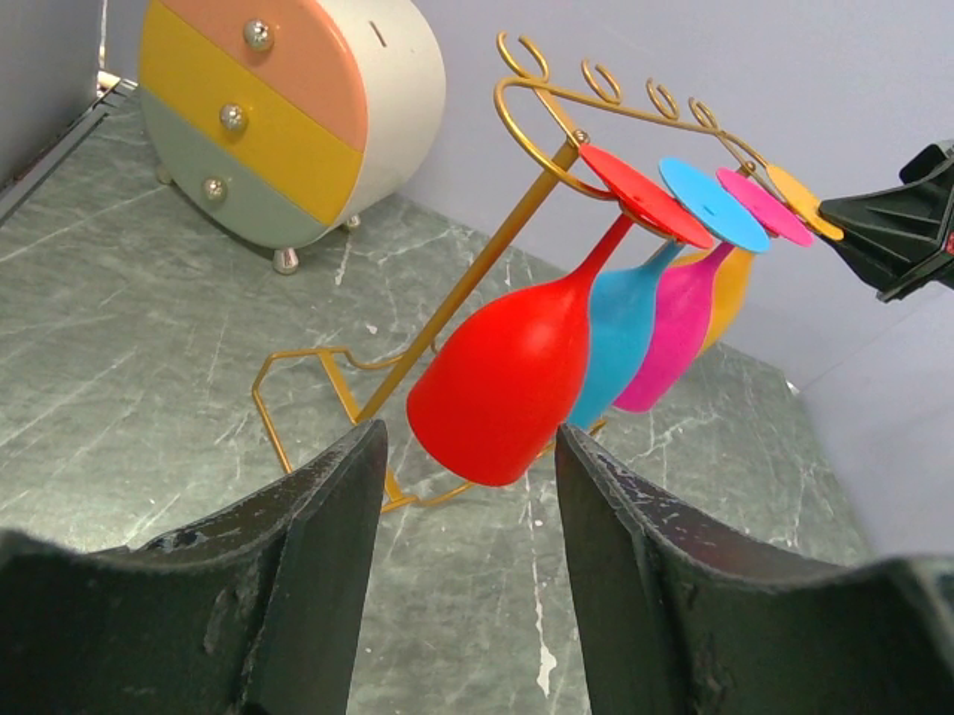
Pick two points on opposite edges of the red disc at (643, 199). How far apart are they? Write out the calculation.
True span: about 7.0 cm
Edges: (580, 151), (709, 248)
Apparent span = sqrt((709 - 580)^2 + (248 - 151)^2) = 161 px
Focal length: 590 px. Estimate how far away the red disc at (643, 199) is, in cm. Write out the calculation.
Distance from the camera = focal length * true span / apparent span = 590 * 7.0 / 161 = 25.7 cm
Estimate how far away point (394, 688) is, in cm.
40.2
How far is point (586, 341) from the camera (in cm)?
30.6
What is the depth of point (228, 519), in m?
0.085
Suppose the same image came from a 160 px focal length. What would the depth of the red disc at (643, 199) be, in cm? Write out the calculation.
Distance from the camera = focal length * true span / apparent span = 160 * 7.0 / 161 = 7.0 cm
